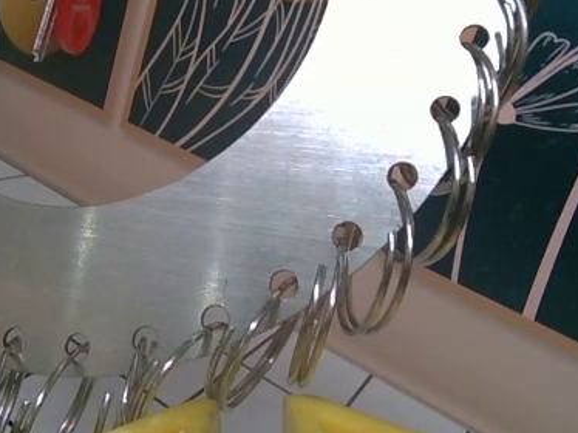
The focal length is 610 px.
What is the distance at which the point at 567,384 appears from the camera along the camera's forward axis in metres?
0.576

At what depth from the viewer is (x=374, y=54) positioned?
0.332ft

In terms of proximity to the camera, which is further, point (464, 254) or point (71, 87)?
point (71, 87)

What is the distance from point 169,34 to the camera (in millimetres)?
695

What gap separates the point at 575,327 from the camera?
565 millimetres

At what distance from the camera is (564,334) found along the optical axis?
57.0cm

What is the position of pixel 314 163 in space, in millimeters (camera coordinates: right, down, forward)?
(4, -9, 103)

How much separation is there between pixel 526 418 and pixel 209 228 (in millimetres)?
576

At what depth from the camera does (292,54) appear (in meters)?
0.635

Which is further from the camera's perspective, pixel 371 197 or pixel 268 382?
pixel 268 382

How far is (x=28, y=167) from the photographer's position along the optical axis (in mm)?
831

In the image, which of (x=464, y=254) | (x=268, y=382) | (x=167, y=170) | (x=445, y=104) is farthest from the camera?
(x=167, y=170)

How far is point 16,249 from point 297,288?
0.174 ft

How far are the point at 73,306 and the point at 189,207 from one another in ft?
0.094

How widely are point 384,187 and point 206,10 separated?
2.036 ft

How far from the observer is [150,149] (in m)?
0.733

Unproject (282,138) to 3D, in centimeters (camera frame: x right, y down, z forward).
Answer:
(-0.1, -1.3, 10.4)

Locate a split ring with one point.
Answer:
(215, 357)
